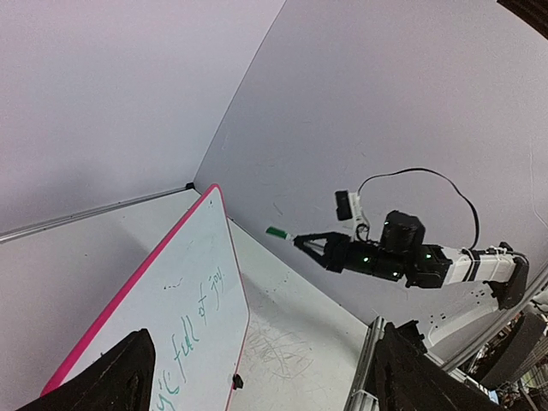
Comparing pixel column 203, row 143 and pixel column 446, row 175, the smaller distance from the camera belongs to pixel column 446, row 175.
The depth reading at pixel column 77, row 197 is 58.3 centimetres.
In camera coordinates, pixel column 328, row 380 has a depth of 54.2 centimetres.
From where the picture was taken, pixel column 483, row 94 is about 55.8 centimetres away.
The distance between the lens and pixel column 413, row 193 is 69.1 centimetres.
